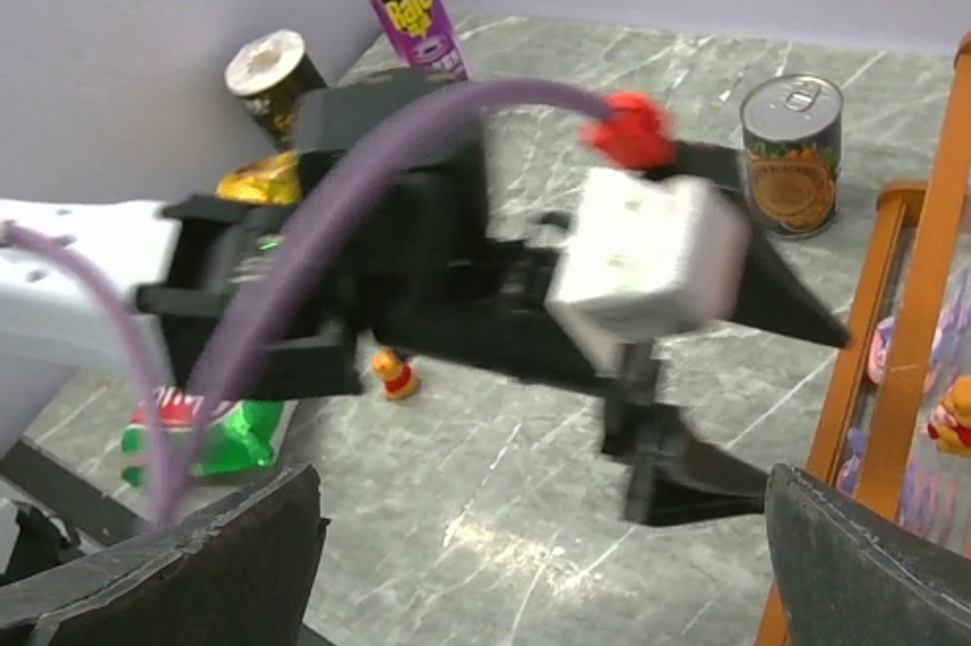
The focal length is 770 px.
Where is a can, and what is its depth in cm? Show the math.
Pixel: (793, 116)
Edge pixels: (792, 75), (792, 238)
Size in the image = 238 - 75 = 163 px
Real size ~ 12.6 cm
Depth = focal length * real size / size in the image = 770 * 12.6 / 163 = 59.5 cm
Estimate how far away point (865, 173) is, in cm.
66.4
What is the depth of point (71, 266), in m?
0.282
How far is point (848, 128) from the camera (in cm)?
69.6
